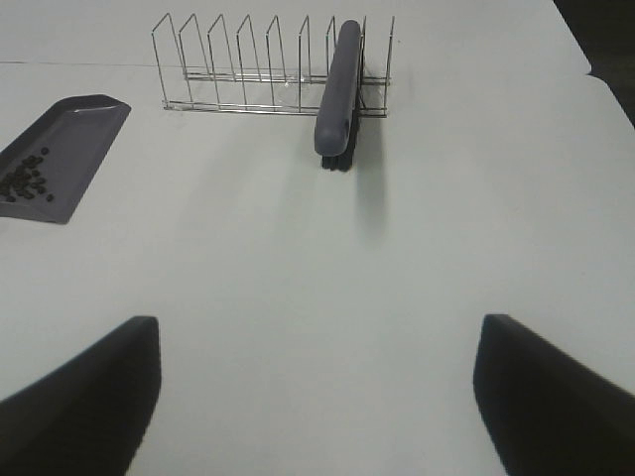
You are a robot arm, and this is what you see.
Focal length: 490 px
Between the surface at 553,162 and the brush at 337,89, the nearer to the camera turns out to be the brush at 337,89.
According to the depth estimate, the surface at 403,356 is 39.7cm from the camera.
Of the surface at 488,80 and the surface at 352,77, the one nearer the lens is the surface at 352,77.
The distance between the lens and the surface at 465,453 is 34.5cm.
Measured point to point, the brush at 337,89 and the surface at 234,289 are 20.5cm apart.
